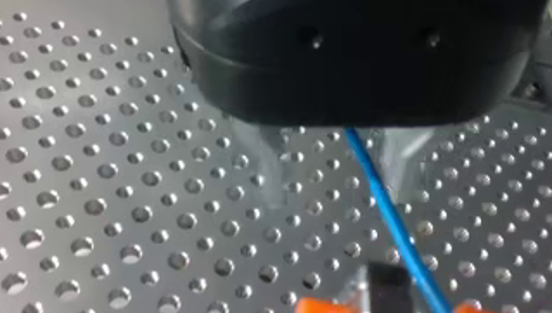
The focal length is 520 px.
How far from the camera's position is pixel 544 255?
0.275 meters

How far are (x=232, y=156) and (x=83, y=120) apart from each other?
2.94 inches

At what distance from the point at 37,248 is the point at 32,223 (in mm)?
12

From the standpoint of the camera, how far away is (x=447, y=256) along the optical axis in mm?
261

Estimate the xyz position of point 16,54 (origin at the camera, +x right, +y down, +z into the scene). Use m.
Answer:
(-0.135, -0.053, 0.282)

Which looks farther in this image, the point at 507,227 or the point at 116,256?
the point at 507,227

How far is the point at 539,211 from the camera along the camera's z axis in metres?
0.292

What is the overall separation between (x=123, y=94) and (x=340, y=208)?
127 millimetres

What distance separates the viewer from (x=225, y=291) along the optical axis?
227mm

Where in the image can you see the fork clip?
[391,298]

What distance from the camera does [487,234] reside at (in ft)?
0.903

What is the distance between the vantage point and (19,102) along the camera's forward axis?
0.873 feet

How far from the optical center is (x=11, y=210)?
9.07 inches

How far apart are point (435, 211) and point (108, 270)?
16.5cm

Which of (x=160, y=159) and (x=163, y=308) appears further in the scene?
(x=160, y=159)

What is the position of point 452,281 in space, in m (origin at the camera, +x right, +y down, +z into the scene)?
(0.087, 0.061, 0.254)

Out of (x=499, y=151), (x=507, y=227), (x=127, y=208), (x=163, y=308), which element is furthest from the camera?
(x=499, y=151)

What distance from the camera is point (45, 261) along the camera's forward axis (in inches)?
8.71
